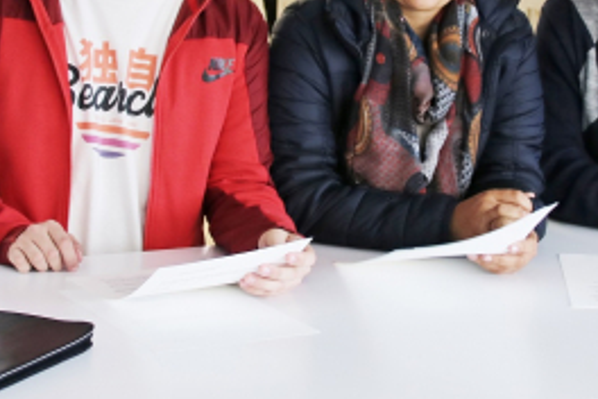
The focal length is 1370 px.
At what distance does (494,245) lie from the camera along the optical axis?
1.92 meters

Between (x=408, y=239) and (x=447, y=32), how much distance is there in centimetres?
36

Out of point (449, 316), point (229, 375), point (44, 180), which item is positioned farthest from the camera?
point (44, 180)

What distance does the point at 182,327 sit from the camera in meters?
1.69

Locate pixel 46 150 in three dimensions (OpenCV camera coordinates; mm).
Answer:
(-390, -75, 2118)

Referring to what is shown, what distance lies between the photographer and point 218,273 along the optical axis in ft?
5.69

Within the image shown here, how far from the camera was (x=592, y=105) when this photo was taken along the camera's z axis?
8.17 ft

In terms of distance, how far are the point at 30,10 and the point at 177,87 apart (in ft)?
0.84

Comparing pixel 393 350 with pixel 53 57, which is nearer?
pixel 393 350

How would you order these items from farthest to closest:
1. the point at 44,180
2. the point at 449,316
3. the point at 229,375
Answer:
1. the point at 44,180
2. the point at 449,316
3. the point at 229,375

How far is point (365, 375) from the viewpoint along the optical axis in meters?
1.53

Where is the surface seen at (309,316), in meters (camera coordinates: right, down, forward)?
(0.01, 0.15, 1.77)

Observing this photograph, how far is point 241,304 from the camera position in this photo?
182cm

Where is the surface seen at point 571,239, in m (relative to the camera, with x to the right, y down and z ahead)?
(0.45, 0.07, 2.29)

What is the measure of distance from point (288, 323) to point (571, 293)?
1.42 feet

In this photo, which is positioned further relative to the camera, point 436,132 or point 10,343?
point 436,132

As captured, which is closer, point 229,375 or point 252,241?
point 229,375

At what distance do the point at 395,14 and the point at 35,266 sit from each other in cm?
74

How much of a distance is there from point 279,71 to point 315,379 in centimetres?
88

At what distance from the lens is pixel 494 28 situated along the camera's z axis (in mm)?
2302

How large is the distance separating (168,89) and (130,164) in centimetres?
14

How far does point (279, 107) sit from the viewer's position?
2282 mm

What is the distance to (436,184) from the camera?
7.60 ft
